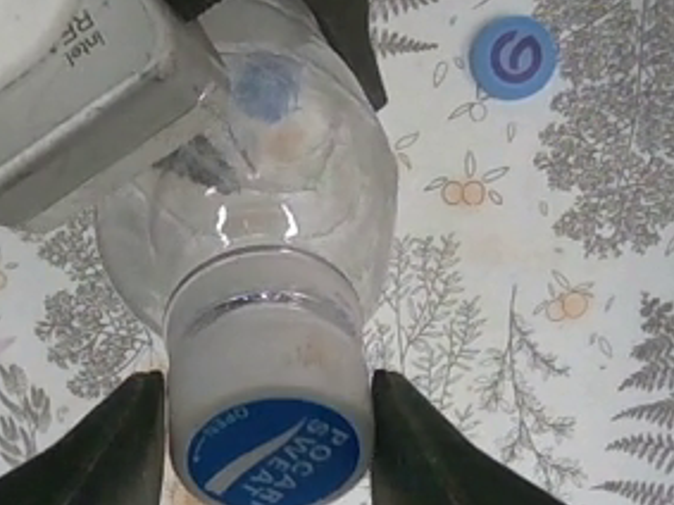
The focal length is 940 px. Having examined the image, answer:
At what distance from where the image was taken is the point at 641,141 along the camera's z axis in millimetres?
372

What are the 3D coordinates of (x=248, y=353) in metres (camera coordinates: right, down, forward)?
(-0.012, 0.014, 0.130)

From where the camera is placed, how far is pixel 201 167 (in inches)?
6.08

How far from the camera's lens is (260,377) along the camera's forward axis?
0.414ft

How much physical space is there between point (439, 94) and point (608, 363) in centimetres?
12.8

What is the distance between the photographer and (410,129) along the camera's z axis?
368 mm

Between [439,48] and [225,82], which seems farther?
[439,48]

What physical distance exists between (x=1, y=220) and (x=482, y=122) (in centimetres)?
26.4

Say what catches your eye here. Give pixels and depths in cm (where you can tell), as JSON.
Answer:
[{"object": "blue cap", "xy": [270, 449], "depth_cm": 13.0}, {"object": "floral table", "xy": [656, 406], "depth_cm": 38.8}, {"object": "clear bottle", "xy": [298, 203]}, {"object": "loose cap", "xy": [515, 55], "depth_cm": 35.6}]

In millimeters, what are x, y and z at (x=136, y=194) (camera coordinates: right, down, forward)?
(-34, -10, 159)

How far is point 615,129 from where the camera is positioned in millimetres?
371

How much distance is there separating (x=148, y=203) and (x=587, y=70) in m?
0.25

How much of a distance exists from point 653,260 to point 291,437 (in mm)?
283

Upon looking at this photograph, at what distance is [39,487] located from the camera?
0.09 m

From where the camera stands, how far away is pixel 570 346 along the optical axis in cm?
38.3

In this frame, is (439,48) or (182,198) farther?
(439,48)

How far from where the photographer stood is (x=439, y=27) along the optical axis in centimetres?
36.3

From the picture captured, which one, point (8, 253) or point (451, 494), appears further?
point (8, 253)
